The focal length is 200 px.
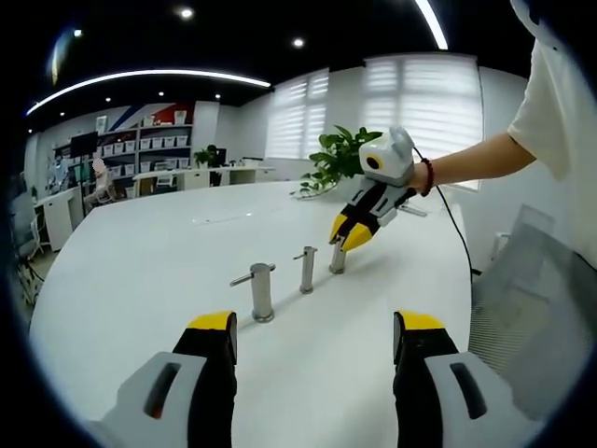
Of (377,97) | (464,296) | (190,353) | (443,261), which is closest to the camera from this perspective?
(190,353)

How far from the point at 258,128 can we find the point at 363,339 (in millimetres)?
5212

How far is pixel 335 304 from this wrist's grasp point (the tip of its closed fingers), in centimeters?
12.8

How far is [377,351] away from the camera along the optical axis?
164mm

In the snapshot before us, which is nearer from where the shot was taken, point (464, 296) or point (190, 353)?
point (190, 353)

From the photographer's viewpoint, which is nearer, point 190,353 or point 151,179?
point 190,353

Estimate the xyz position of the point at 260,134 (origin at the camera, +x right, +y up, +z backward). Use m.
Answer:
(-1.275, 2.313, -4.406)

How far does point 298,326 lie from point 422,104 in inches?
109.91

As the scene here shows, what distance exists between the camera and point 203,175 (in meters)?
2.594

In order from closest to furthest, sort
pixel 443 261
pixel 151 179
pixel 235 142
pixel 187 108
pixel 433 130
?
pixel 443 261 < pixel 433 130 < pixel 151 179 < pixel 187 108 < pixel 235 142

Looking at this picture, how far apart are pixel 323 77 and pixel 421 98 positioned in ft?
6.261

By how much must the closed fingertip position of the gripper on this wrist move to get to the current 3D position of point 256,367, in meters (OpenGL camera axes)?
(-0.053, -0.065, -0.023)

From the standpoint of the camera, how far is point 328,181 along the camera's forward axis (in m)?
0.876

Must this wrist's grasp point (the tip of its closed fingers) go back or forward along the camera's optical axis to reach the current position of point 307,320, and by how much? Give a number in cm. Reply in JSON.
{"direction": "forward", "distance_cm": 8.9}

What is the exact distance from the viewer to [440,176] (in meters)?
0.275

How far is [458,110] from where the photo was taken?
5.163 ft

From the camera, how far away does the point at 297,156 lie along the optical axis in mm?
3636

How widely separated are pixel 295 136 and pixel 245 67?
7.236 ft

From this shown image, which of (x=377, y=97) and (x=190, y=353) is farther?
(x=377, y=97)

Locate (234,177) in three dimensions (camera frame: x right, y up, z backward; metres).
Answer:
(-1.618, 1.049, -3.812)

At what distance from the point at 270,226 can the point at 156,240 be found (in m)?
0.285

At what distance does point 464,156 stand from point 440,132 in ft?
7.532

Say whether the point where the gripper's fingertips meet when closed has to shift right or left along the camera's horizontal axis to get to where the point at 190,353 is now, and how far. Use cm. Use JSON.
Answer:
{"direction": "left", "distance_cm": 5.3}

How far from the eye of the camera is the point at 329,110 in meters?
2.905

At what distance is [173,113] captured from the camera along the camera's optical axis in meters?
3.601

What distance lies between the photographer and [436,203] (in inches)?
48.24

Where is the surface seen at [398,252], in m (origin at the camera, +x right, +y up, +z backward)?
(0.189, -0.053, -0.400)
